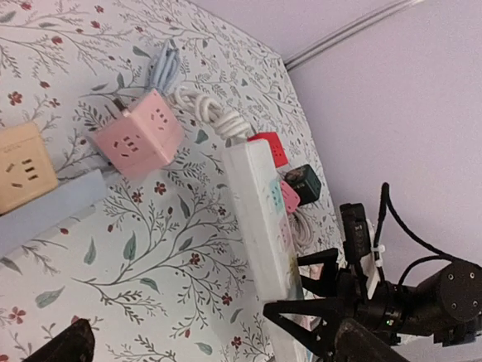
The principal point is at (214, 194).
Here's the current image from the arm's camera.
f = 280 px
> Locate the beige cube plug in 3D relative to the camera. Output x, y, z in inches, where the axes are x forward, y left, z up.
(7.0, 6.0, 0.8)
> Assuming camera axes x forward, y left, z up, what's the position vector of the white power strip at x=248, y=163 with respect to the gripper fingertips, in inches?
(6.2, -1.2, 3.2)
